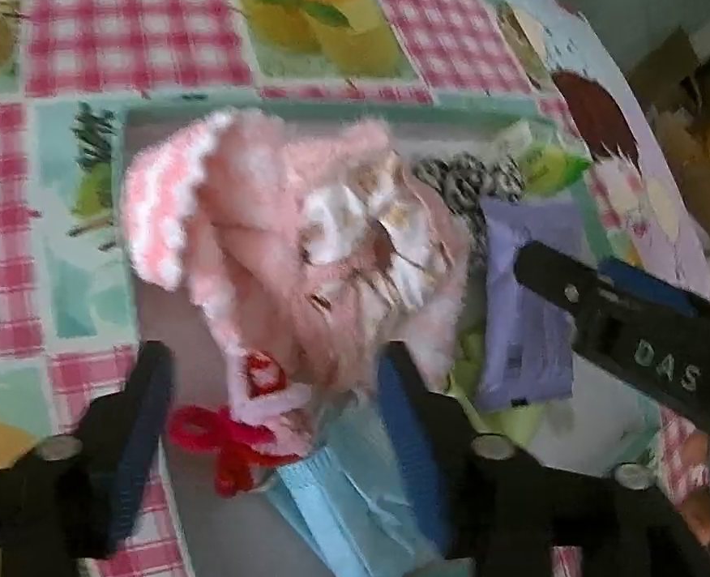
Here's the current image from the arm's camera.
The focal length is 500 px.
> i need the depth for the pink fluffy garment at column 274, row 237
Round it. Spell it out.
nineteen centimetres
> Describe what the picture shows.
Black and blue gripper fingers reach over a tray holding a fluffy pink item, a scrunchie, a purple packet, a light blue face mask and other small things, on a table with a pink checked and fruit-patterned cloth.
> Work out how far pixel column 271, row 62 is from the camera's viewpoint. Round it. Spell it out.
twenty-six centimetres
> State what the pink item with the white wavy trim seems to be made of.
soft, fluffy fabric or yarn
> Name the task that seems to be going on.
sorting or picking items from a tray
> Give the depth of pixel column 652, row 149 relative to the camera. Round it. Spell it out.
forty-five centimetres
> Depth of pixel column 501, row 453 from the viewer? Round it. Spell it out.
eight centimetres
